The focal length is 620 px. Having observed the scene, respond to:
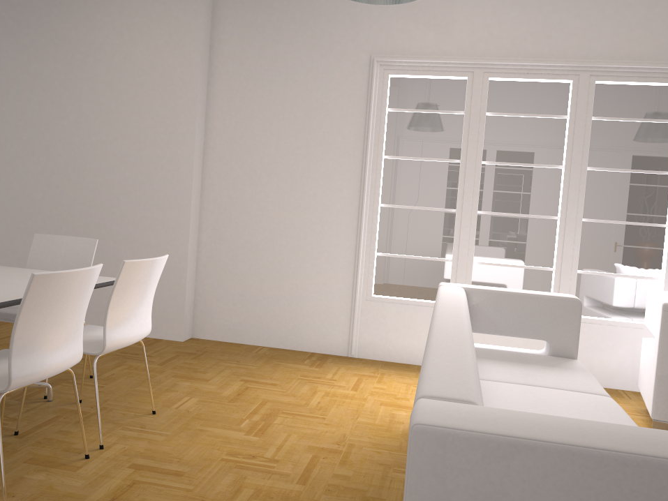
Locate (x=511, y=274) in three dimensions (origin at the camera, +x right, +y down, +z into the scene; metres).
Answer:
(1.44, 0.19, 5.02)

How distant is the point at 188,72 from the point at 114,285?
9.08 feet

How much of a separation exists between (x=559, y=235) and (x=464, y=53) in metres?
1.63

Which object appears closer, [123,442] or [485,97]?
[123,442]

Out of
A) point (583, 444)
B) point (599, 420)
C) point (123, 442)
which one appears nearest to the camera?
point (583, 444)

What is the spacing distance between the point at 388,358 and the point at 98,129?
3.20m

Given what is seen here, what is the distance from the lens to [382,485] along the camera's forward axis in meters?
2.86

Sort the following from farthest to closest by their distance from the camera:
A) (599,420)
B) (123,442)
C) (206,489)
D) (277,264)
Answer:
1. (277,264)
2. (123,442)
3. (206,489)
4. (599,420)

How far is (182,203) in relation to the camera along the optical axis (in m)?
5.28

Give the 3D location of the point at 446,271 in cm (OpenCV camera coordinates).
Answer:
(93, 17, 511)

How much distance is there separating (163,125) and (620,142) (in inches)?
146

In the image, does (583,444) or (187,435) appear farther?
(187,435)

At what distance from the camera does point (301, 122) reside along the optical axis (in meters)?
5.22

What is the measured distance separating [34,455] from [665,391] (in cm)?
347

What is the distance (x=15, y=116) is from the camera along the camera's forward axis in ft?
18.2

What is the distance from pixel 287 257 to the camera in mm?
5313

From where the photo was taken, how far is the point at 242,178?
535cm

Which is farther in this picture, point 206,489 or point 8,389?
point 206,489

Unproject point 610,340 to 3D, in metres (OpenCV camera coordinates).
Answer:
(2.15, 0.70, 4.86)

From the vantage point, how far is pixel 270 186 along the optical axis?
5307 mm

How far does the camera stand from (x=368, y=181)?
513 centimetres

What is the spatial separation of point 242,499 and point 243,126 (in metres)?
3.45

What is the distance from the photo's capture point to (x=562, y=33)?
15.7 feet
